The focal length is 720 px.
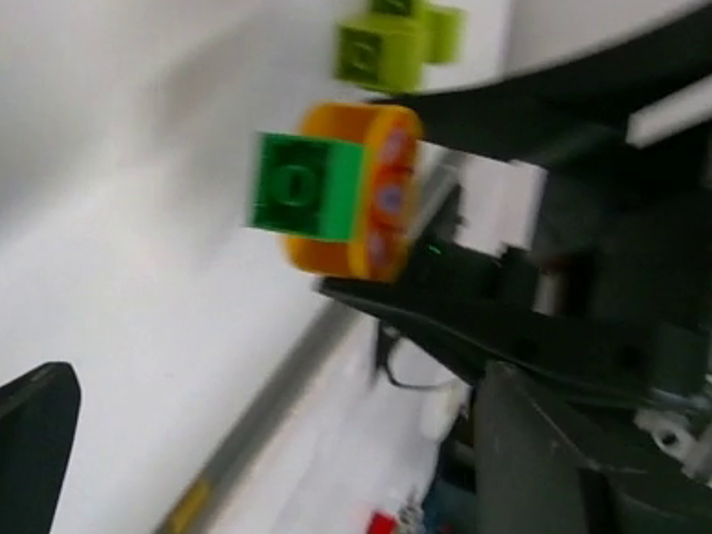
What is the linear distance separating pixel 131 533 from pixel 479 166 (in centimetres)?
55.0

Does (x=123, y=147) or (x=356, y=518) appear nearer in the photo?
(x=123, y=147)

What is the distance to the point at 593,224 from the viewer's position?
0.254 metres

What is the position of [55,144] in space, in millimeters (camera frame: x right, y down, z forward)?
(-101, -41, 235)

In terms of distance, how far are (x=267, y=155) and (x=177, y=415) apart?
0.588 feet

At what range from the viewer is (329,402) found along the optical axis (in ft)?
1.824

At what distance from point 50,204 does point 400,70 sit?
0.730 feet

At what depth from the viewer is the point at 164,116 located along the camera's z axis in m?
0.284

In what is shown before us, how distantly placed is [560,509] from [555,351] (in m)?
0.122

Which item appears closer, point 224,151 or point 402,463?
point 224,151

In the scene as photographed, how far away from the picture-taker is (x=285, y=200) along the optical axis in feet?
0.762

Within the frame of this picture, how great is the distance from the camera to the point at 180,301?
0.333 metres

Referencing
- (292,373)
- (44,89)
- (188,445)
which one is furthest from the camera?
(292,373)

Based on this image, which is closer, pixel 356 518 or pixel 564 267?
pixel 564 267

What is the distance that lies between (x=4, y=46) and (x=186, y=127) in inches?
3.91

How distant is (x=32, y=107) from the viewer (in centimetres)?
22.0

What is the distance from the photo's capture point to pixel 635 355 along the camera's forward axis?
198 mm

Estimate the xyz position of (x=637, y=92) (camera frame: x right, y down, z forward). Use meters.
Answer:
(0.083, -0.051, 0.226)

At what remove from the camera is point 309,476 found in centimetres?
57.1

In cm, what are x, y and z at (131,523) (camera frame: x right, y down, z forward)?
(-11.3, 13.0, 34.7)

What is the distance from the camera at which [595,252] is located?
0.252 metres

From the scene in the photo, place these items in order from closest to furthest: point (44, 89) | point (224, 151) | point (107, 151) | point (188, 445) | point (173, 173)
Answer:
point (44, 89)
point (107, 151)
point (173, 173)
point (224, 151)
point (188, 445)

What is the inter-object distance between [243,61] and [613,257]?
18.2cm
